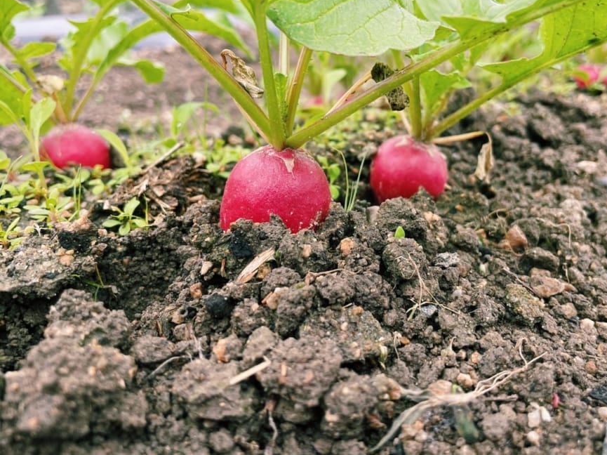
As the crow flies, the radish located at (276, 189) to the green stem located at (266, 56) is 38 millimeters.
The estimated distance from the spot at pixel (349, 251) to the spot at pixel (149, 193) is 74 millimeters.
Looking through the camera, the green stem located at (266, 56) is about 226 millimeters away.
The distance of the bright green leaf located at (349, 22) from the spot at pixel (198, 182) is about 90 millimeters.
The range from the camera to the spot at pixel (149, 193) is 271 millimeters.
